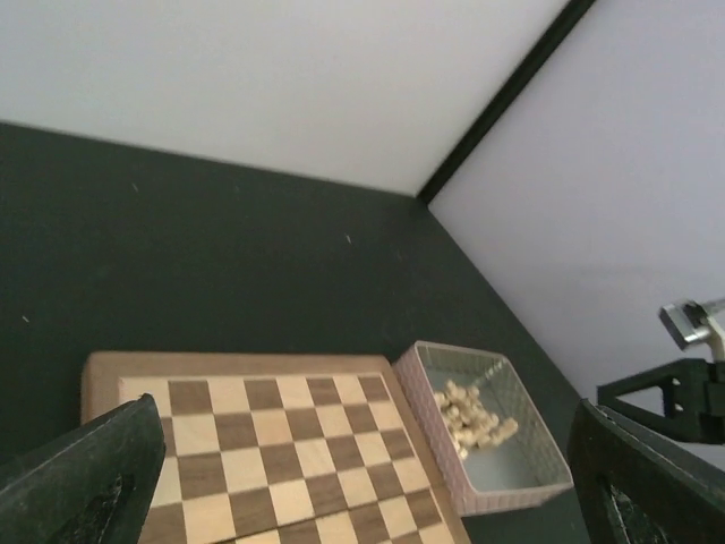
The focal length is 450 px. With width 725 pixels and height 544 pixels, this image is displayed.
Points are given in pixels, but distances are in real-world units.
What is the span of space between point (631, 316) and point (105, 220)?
2.508 ft

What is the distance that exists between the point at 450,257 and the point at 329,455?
538 millimetres

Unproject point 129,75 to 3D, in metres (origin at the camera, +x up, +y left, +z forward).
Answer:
(0.230, 0.270, 0.506)

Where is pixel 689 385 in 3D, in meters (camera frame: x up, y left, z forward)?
(-0.092, -0.270, 0.364)

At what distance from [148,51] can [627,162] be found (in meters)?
0.722

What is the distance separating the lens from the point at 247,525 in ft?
0.961

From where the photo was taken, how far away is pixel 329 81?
65.1 cm

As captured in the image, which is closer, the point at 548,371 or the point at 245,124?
the point at 245,124

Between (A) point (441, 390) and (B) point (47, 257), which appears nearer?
(B) point (47, 257)

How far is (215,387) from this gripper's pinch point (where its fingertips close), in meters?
0.288

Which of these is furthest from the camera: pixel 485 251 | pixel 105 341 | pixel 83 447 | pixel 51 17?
pixel 485 251

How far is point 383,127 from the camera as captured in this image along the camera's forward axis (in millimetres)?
783

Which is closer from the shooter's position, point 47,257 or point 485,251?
point 47,257

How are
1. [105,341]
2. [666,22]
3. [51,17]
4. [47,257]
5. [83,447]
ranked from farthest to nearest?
[666,22]
[51,17]
[47,257]
[105,341]
[83,447]

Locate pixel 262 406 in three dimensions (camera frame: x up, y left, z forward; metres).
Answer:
(-0.107, 0.083, 0.363)

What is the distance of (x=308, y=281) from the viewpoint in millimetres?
549

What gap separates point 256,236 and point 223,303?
13.0 cm

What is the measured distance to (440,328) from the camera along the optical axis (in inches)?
25.29

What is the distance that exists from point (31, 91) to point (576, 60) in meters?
0.820

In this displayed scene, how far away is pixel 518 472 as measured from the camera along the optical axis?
513 millimetres

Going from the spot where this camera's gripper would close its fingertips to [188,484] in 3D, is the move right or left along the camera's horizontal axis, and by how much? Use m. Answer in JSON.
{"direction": "left", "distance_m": 0.117}

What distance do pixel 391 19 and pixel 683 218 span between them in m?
0.532

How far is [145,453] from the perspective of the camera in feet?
0.292

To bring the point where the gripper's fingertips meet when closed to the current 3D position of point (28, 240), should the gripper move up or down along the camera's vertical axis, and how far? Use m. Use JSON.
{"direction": "up", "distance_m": 0.063}

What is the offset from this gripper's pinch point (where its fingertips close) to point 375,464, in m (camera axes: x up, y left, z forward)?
(-0.131, -0.009, 0.289)

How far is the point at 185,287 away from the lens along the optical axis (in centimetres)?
43.5

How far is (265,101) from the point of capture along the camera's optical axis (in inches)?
24.51
